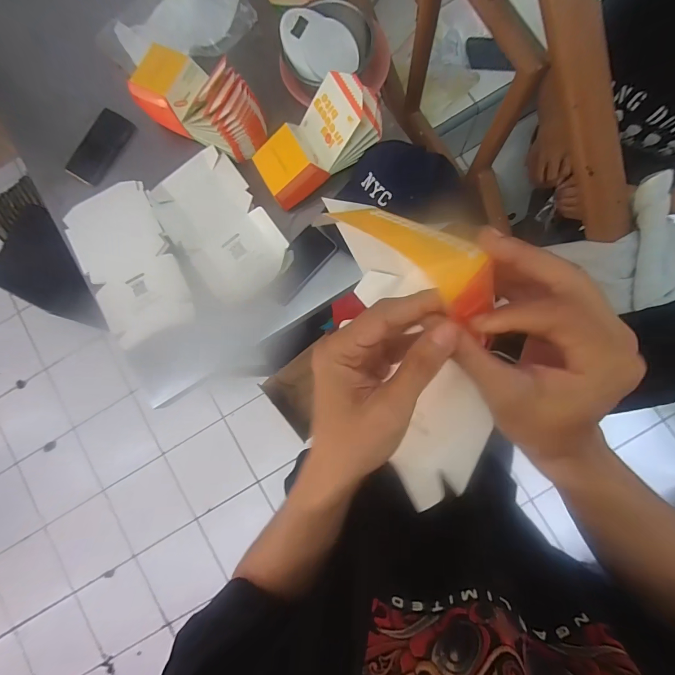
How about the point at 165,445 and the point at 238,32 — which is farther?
the point at 165,445

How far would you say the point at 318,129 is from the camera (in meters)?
0.621

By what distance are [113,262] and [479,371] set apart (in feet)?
2.378

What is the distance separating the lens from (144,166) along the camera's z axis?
2.351ft

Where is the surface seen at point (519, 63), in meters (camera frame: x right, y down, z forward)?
(0.217, -0.327, 0.420)

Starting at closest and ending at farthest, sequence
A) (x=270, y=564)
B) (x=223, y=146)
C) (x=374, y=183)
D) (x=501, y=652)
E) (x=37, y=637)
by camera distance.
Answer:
(x=501, y=652) < (x=270, y=564) < (x=374, y=183) < (x=223, y=146) < (x=37, y=637)

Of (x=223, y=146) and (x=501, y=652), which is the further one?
(x=223, y=146)

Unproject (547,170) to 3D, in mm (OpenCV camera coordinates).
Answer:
(409, -326, 684)

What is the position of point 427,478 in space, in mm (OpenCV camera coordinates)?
(84, 132, 329)

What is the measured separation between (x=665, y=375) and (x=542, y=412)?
1.777m

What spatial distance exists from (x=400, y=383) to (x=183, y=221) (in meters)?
0.640

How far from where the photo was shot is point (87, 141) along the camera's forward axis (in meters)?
0.726

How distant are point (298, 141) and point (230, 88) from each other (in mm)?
141

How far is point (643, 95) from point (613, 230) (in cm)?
53.9

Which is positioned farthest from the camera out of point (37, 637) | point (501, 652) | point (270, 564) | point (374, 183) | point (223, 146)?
point (37, 637)

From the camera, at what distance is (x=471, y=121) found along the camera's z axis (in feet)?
2.833

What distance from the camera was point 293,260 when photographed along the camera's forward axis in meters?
0.647

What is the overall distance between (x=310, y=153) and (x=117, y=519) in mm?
1588

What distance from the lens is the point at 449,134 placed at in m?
0.883

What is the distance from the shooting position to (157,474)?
4.919 ft

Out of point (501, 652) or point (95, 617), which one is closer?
point (501, 652)

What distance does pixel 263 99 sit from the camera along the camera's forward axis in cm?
72.7

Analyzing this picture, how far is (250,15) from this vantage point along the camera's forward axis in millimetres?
714
